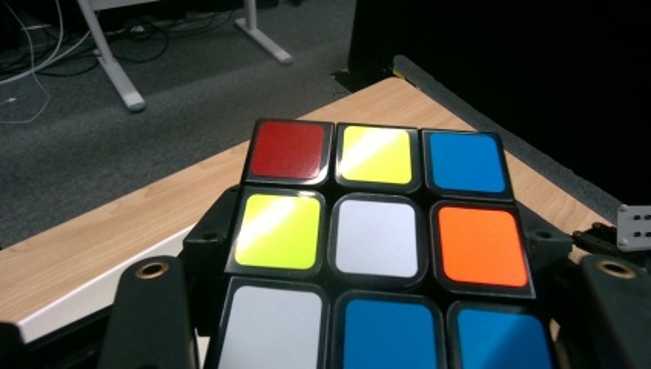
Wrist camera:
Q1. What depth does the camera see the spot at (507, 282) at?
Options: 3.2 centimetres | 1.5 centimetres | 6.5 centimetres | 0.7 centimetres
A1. 6.5 centimetres

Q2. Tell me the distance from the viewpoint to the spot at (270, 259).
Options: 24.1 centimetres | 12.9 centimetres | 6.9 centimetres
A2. 6.9 centimetres

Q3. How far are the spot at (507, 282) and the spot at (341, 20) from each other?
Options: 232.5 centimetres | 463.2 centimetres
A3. 232.5 centimetres

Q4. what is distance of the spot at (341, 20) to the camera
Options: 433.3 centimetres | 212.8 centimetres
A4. 212.8 centimetres

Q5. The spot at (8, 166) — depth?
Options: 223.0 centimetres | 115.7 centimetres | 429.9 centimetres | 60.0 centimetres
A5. 115.7 centimetres

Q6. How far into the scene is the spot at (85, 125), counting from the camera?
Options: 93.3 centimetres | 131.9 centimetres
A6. 131.9 centimetres

